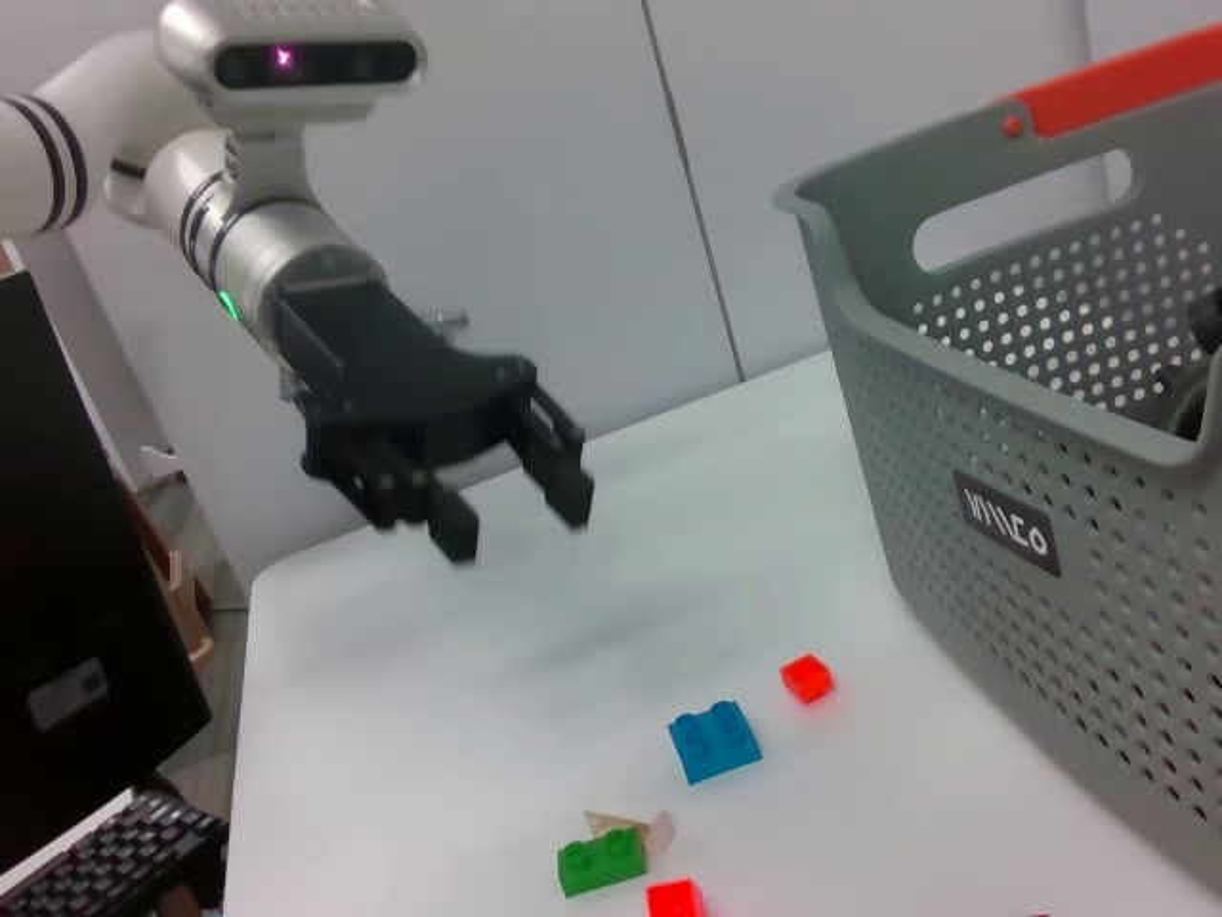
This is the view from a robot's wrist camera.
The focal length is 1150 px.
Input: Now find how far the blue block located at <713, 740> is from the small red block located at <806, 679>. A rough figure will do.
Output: 2 inches.
